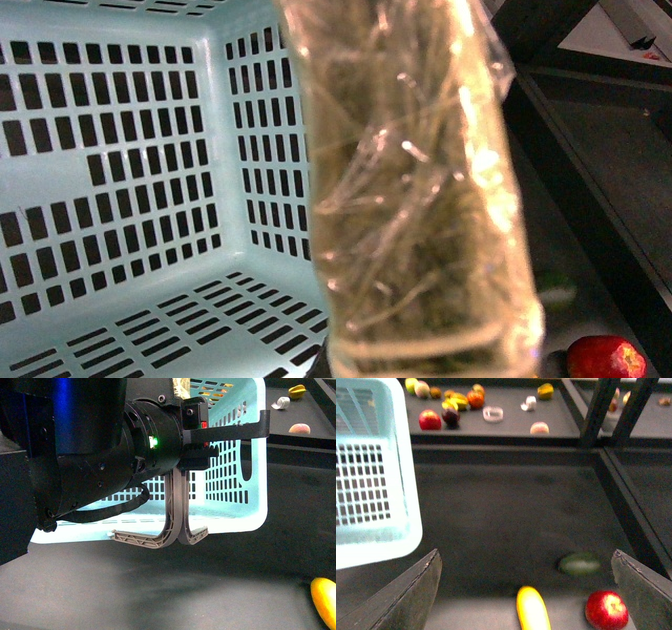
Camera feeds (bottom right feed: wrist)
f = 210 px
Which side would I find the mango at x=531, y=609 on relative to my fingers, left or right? Right
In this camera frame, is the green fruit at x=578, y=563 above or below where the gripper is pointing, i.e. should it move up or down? Down
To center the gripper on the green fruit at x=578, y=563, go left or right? Right
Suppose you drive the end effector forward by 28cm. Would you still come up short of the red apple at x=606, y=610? Nope
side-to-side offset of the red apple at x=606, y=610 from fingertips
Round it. 19cm to the right
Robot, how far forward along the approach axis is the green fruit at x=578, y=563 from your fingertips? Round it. Approx. 27cm
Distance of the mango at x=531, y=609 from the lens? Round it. Approx. 40cm
